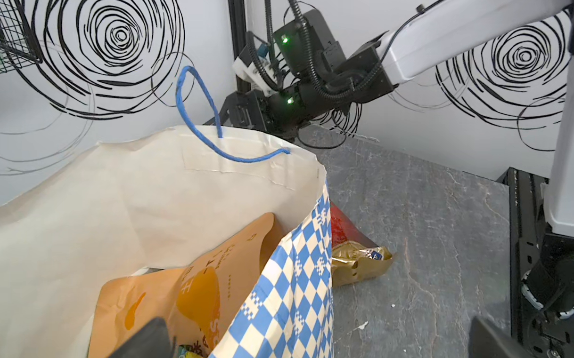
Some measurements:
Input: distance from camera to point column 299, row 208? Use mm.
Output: Estimated at 336 mm.
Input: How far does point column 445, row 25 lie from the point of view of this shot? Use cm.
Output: Estimated at 31.7 cm.
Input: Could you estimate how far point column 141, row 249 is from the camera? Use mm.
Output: I'd say 415 mm.
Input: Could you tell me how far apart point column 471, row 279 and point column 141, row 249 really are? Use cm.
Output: Roughly 47.9 cm in a straight line.
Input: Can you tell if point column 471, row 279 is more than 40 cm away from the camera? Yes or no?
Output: Yes.
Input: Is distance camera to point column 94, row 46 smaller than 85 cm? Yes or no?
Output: Yes.
